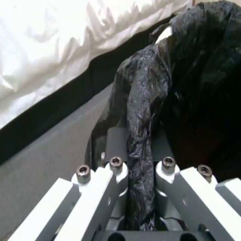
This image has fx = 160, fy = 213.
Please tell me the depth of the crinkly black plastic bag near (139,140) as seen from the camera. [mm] About 96 millimeters
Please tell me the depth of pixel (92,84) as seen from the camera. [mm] About 579 millimeters
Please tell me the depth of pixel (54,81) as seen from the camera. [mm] About 420 millimeters
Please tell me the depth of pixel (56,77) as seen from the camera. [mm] About 423 millimeters
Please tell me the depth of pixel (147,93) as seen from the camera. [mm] About 104 millimeters
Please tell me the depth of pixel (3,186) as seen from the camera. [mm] About 422 millimeters
